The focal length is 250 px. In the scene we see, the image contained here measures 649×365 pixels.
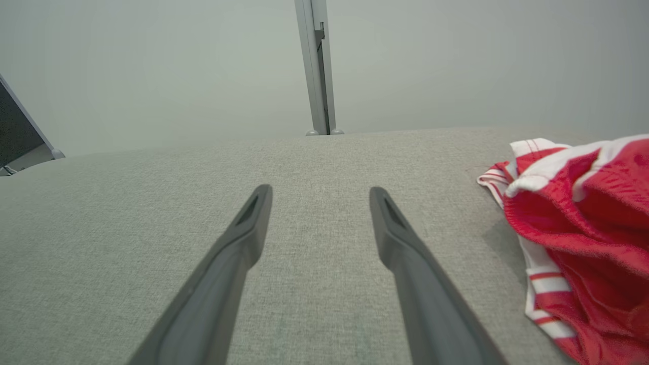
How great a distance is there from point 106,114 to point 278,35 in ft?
1.94

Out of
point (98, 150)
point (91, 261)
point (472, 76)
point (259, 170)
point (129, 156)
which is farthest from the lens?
point (98, 150)

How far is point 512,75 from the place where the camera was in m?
0.55

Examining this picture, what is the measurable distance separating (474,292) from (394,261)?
0.12m

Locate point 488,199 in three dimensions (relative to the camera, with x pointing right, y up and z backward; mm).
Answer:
(153, -19, -227)

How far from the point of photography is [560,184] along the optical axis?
0.15 m

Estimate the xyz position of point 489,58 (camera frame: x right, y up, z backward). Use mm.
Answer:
(367, 267, -539)

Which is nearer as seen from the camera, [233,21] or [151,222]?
[151,222]

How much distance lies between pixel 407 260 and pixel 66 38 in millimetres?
970

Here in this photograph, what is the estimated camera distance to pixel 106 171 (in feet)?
1.24

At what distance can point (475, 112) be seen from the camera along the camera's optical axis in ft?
1.99

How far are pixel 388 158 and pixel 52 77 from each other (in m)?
0.98

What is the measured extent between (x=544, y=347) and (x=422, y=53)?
1.890 feet

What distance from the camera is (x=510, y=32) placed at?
1.658ft

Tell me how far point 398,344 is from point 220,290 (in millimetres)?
123

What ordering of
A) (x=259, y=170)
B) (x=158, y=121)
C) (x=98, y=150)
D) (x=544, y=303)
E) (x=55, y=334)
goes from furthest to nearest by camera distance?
(x=98, y=150), (x=158, y=121), (x=259, y=170), (x=55, y=334), (x=544, y=303)

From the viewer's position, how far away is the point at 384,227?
86mm

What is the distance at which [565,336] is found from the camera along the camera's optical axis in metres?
0.13

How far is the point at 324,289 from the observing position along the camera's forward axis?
0.563 ft

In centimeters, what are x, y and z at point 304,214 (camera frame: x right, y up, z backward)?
(-1.7, -3.2, -23.4)

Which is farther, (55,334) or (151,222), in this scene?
(151,222)

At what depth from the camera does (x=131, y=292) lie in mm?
186

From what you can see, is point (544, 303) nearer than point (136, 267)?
Yes
